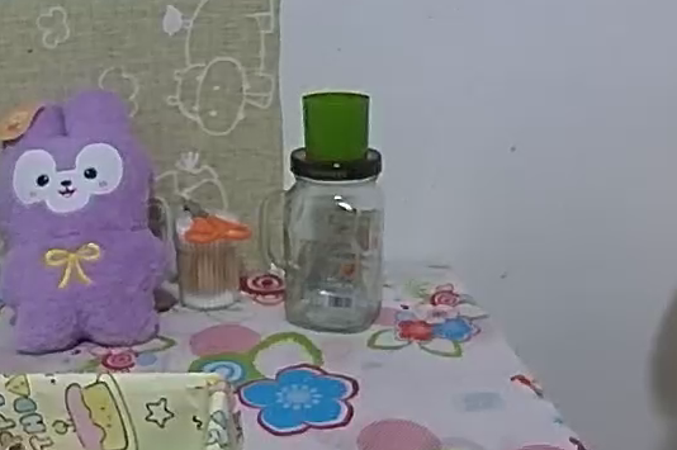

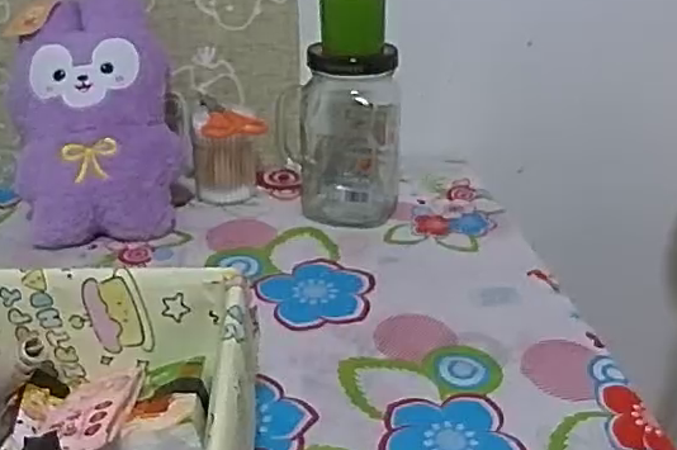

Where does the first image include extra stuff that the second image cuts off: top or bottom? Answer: Top.
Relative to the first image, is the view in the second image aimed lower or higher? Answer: Lower.
